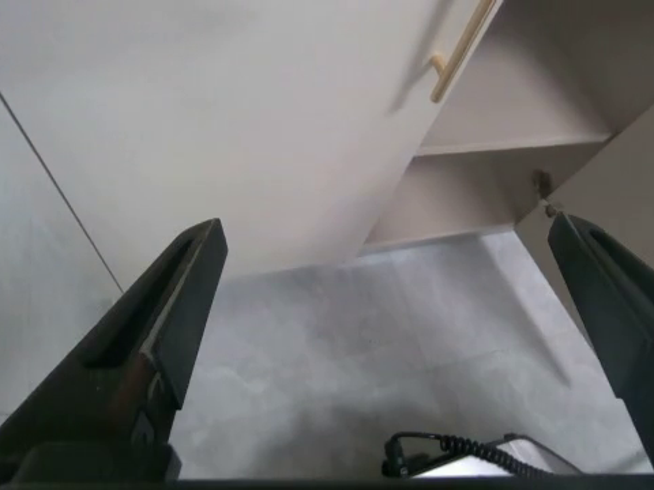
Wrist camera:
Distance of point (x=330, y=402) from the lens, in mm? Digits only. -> 817
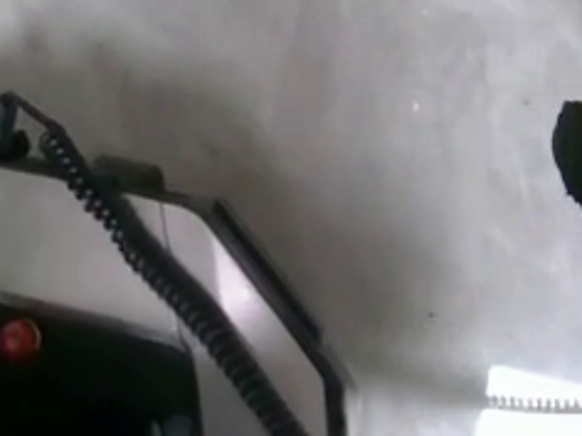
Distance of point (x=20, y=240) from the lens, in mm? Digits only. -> 559
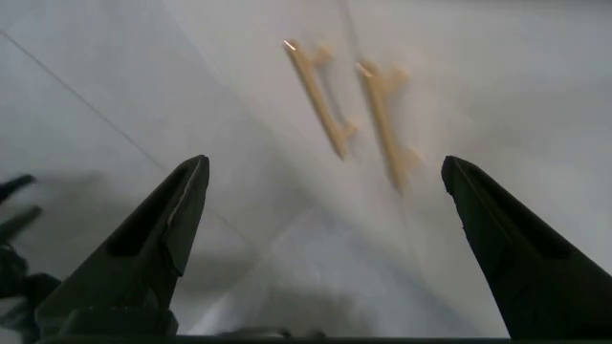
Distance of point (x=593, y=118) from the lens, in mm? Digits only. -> 134
